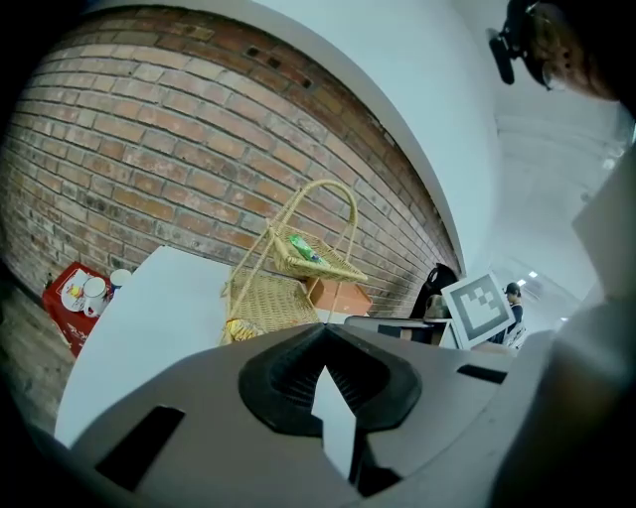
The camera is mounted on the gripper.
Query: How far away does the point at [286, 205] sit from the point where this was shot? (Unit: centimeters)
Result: ~24.6 centimeters.
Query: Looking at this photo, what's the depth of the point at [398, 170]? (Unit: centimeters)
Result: ~57.9 centimeters.
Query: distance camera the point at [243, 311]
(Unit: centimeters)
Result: ~30.1 centimeters.
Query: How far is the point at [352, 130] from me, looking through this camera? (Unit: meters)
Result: ~0.428 meters.
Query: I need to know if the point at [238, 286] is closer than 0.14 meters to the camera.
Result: No.
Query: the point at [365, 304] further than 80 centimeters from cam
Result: No.
